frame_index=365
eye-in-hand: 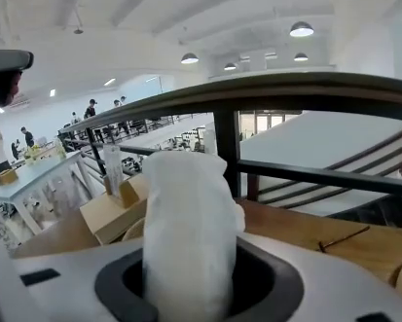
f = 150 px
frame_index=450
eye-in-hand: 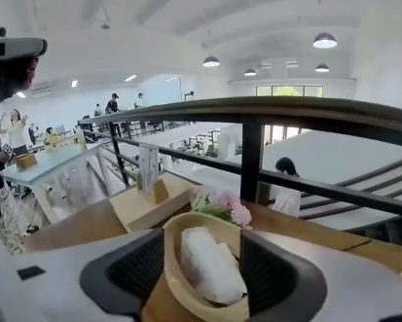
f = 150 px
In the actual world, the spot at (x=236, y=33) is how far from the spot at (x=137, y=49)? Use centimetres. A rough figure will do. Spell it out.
Three hundred twenty-six centimetres
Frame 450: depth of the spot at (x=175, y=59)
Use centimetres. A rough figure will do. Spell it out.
Four hundred forty-five centimetres
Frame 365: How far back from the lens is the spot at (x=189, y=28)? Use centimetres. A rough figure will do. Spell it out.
Three hundred eighty-three centimetres
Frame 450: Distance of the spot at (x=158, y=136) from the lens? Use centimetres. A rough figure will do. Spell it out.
Four hundred eighty-nine centimetres
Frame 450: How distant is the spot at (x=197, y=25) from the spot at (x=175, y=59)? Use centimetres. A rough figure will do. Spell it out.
One hundred thirty-eight centimetres
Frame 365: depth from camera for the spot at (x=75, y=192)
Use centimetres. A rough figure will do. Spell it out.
One hundred ninety-seven centimetres
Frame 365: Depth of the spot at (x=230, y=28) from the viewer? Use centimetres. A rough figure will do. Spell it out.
Three hundred eighty-seven centimetres
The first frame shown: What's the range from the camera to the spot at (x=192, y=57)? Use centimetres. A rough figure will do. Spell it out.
Three hundred seventy centimetres
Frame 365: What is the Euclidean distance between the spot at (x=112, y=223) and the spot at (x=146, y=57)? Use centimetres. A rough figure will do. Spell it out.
Five hundred forty-three centimetres
